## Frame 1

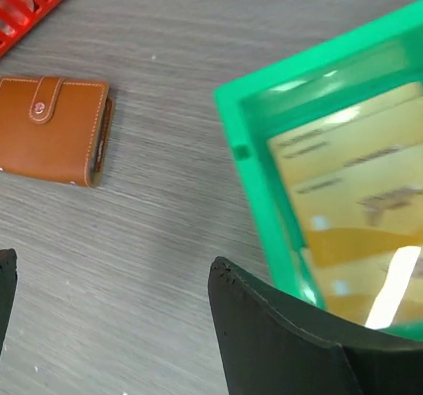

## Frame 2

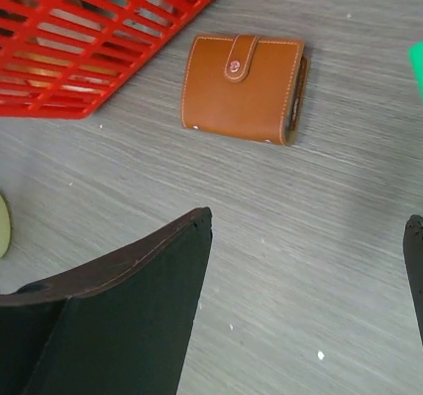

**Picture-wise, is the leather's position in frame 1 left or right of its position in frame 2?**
Left

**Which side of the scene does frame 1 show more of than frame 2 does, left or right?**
Right

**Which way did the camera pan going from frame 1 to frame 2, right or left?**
Left

